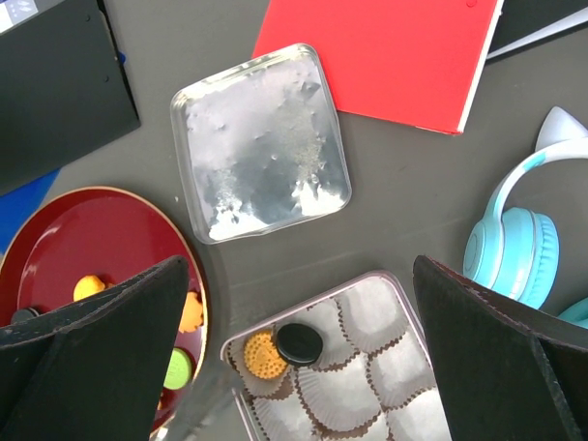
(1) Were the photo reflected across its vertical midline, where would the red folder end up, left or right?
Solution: left
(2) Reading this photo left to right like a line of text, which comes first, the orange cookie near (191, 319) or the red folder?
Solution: the orange cookie
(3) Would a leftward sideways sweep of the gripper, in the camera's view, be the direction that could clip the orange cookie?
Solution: yes
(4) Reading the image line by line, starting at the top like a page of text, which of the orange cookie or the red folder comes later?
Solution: the orange cookie
